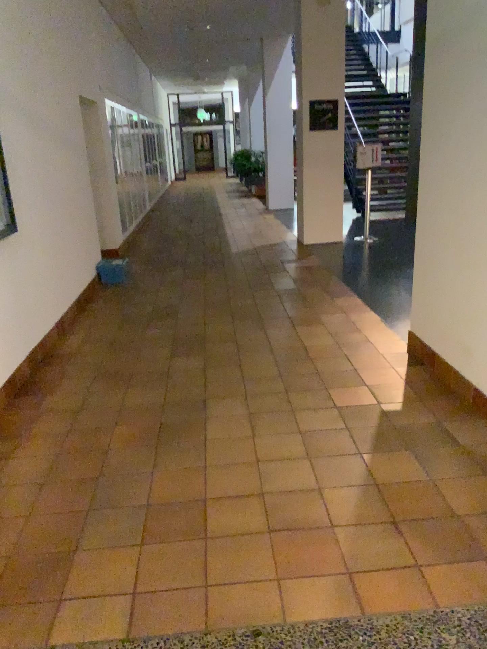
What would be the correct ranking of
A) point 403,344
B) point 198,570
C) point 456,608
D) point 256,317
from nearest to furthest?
point 456,608 < point 198,570 < point 403,344 < point 256,317

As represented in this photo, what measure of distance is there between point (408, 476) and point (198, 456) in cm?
101

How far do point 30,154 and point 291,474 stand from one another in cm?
317

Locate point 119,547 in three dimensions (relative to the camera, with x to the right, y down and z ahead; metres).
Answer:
(-0.48, 0.89, 2.09)

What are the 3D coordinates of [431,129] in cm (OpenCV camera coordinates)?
(115, -115, 329)

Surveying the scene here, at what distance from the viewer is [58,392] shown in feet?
11.5

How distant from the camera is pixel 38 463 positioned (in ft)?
8.88

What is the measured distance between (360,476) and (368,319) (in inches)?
90.4

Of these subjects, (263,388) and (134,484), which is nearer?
(134,484)

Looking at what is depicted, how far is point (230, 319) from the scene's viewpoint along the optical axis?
481 centimetres

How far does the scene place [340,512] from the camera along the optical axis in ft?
7.26

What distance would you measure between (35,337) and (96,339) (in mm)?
565

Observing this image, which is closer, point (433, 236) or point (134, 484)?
point (134, 484)

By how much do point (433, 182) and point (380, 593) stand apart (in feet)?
7.94

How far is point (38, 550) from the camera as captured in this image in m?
2.10

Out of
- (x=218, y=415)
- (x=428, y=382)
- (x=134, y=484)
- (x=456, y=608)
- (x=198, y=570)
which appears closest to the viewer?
(x=456, y=608)

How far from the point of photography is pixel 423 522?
2.12 meters

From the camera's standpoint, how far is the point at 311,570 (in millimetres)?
1919

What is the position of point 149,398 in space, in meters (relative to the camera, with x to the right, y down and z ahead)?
(-0.58, 0.50, 3.37)

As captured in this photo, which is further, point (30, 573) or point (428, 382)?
point (428, 382)

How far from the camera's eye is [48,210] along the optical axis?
14.7 ft

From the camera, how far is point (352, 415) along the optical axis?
3.00 m

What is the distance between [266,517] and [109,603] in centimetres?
69
